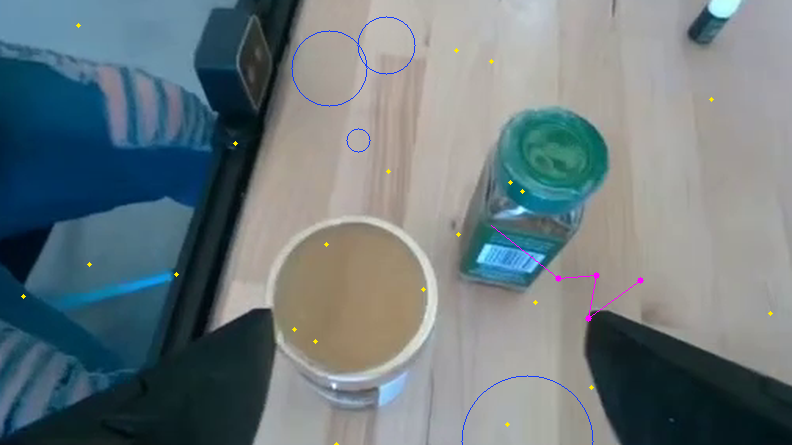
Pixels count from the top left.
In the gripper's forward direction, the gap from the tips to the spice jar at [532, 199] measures 10 cm.
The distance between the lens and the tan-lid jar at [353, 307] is 17 cm.
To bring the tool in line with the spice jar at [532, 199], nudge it right.
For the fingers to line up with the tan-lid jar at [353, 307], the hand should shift 2 cm left.
